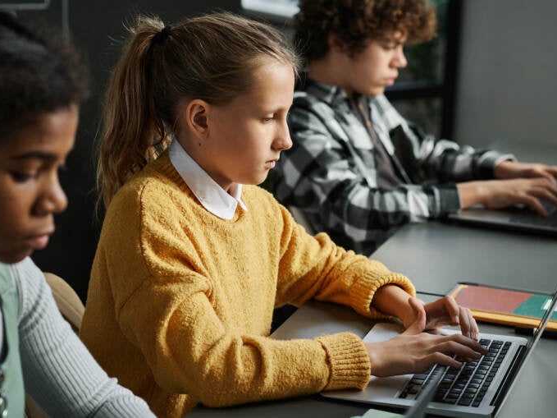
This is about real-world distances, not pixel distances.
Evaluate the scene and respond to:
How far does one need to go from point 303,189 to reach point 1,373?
1.34m

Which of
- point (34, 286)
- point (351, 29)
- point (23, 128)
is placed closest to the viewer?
point (23, 128)

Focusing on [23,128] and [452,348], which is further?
[452,348]

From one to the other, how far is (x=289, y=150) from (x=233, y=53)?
839 mm

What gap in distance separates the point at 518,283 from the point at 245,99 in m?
0.74

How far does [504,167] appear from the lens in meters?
2.50

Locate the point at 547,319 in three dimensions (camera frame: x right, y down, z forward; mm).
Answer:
(392, 160, 1243)

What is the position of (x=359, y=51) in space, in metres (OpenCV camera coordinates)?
(0.22, -0.43, 2.31)

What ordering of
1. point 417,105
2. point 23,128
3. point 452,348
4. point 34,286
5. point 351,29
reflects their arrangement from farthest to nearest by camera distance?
point 417,105, point 351,29, point 452,348, point 34,286, point 23,128

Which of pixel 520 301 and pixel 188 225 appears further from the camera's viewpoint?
pixel 520 301

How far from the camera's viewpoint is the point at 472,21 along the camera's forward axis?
3734 millimetres

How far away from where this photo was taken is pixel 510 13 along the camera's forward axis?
3668 mm

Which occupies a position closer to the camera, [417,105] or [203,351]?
[203,351]

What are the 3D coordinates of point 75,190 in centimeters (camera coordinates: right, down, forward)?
(-52, -5, 216)

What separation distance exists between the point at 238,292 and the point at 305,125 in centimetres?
88

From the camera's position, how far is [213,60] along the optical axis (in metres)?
1.36

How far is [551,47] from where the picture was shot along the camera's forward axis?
12.0ft

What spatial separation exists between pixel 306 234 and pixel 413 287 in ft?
0.74

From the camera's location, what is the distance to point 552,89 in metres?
3.69

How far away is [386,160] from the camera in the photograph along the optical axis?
2.44m

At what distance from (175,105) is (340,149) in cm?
85

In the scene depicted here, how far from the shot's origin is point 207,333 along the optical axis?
1.18 meters

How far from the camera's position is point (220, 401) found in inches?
46.2
